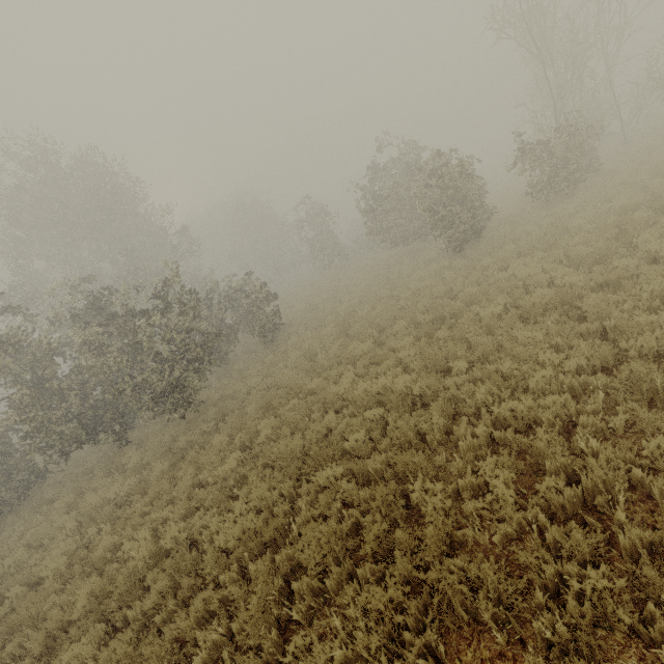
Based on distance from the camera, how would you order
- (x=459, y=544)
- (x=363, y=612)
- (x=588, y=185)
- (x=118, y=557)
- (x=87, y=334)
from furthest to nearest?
(x=588, y=185) → (x=87, y=334) → (x=118, y=557) → (x=459, y=544) → (x=363, y=612)

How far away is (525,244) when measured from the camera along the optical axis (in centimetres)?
1277

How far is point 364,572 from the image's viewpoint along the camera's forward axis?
4.43m

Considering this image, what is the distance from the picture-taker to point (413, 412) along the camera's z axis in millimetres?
7020

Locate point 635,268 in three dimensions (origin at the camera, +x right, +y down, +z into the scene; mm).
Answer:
(6809, -1432, 7449)

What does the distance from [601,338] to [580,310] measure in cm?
101

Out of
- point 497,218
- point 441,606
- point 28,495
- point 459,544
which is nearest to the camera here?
point 441,606

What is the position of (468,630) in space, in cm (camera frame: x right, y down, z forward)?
(148, 324, 361)

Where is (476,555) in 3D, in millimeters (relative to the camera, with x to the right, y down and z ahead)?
(1786, 2760, 4098)

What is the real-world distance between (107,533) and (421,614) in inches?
332

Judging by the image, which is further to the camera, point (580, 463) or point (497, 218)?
point (497, 218)

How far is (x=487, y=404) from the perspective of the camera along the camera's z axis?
19.9ft

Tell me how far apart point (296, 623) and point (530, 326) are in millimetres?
7035

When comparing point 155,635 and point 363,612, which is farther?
point 155,635

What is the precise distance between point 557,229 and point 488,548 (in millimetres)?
12148

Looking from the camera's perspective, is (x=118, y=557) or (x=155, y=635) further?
(x=118, y=557)

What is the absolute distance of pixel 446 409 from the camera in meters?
6.50

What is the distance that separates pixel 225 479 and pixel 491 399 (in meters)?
6.48

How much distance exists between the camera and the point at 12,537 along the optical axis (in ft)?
36.9

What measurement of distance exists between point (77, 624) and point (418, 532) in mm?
6705

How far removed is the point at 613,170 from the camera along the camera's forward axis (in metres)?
15.8

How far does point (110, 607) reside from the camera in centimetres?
592

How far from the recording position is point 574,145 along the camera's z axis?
16.1 metres
